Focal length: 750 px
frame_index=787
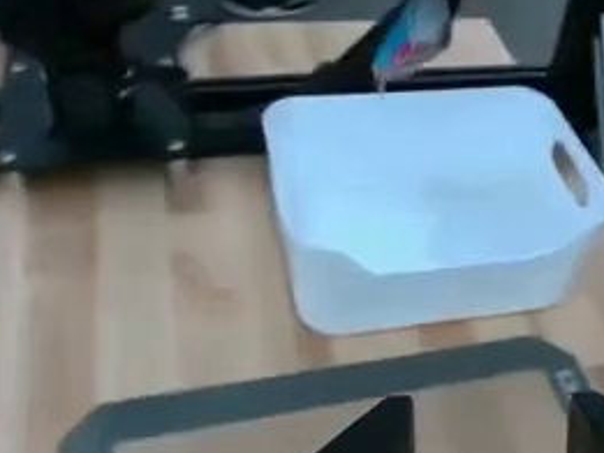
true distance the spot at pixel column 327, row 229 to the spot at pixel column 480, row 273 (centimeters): 12.1
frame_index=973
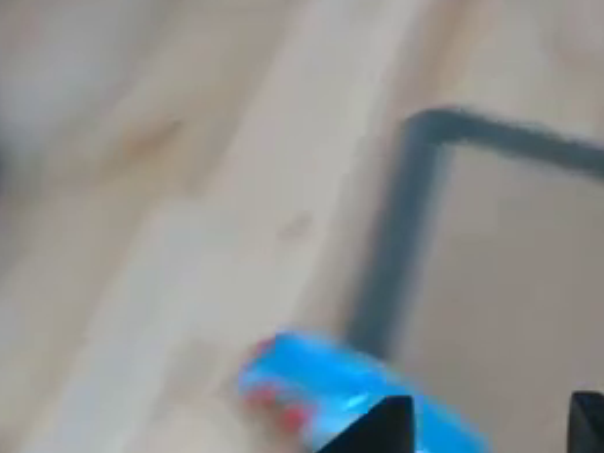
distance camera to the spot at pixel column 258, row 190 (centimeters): 42.0
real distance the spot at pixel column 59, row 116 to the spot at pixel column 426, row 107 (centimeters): 20.8
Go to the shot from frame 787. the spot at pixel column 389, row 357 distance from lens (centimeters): 44.2
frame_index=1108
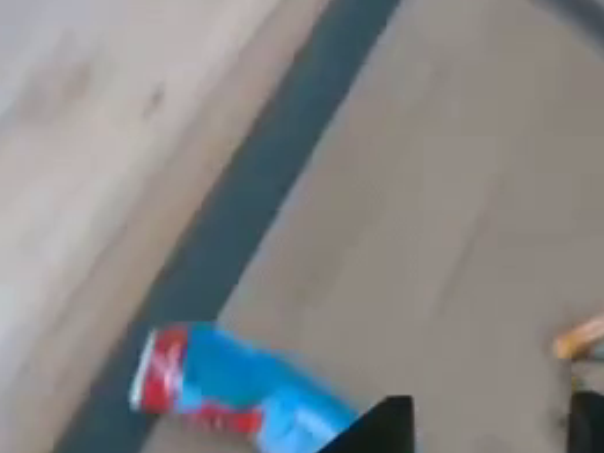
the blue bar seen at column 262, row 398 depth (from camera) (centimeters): 26.3
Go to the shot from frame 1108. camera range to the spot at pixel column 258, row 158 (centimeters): 31.2
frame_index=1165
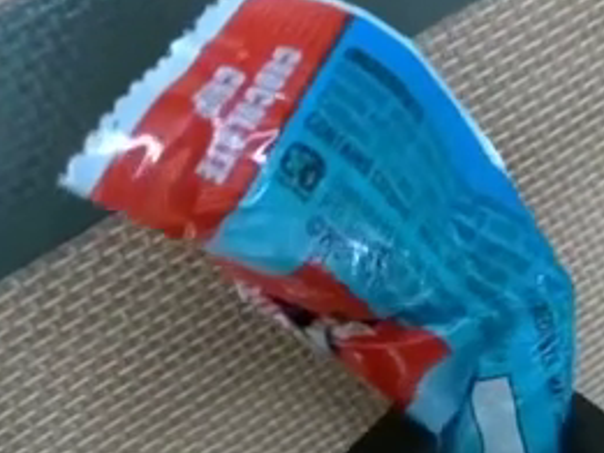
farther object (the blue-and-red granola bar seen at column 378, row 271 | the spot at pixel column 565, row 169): spot at pixel column 565, row 169
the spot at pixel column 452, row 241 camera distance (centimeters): 8.4
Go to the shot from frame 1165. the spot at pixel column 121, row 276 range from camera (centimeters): 10.0
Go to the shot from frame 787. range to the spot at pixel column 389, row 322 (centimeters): 45.3
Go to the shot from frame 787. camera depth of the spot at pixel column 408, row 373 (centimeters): 43.4
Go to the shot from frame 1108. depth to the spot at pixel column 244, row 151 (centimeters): 31.1
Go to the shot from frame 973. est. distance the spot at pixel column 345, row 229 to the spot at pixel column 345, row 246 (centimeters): 1.0
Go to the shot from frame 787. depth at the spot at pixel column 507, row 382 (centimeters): 42.8
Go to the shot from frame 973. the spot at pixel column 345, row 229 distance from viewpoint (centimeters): 40.6
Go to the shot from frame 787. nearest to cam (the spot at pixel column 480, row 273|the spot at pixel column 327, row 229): spot at pixel column 480, row 273
